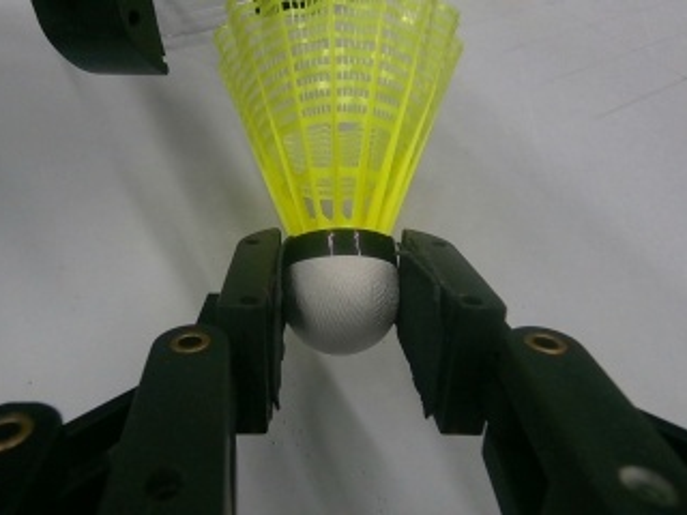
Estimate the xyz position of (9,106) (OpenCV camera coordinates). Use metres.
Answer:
(-0.136, -0.062, 0.178)

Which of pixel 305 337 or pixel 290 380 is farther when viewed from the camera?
pixel 290 380

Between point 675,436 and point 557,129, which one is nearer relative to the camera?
point 675,436

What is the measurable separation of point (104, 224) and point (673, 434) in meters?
0.153

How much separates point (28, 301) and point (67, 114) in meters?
0.089

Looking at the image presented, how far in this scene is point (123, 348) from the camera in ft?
0.409

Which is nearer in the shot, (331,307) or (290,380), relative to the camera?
(331,307)

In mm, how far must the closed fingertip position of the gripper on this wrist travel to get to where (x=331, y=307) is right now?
31

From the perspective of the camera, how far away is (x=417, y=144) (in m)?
0.099

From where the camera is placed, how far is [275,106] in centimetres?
9.2

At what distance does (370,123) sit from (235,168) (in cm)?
9.3

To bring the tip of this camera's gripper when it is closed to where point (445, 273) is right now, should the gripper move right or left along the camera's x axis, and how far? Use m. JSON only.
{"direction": "right", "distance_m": 0.018}

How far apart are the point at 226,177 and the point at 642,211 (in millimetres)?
158

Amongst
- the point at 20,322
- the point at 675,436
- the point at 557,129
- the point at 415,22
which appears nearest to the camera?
the point at 675,436

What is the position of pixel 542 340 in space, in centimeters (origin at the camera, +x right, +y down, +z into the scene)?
(3.0, 1.2, 7.3)

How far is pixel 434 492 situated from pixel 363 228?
0.230ft

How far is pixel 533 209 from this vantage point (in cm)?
18.0

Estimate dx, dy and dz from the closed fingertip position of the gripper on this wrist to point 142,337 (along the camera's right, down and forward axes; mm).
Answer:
(-56, 16, 15)

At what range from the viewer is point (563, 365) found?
0.066m

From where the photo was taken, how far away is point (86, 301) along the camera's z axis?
0.132 metres

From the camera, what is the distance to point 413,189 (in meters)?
0.178

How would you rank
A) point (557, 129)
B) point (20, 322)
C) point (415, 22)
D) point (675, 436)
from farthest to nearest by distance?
1. point (557, 129)
2. point (20, 322)
3. point (415, 22)
4. point (675, 436)

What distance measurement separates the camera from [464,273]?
83 mm

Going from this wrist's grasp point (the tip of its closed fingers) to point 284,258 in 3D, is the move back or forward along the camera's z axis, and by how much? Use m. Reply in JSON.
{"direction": "back", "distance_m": 0.023}

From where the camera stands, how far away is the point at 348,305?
0.268ft

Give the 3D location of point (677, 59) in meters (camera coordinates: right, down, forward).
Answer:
(0.177, -0.106, 0.263)

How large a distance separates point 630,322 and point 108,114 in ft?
0.668
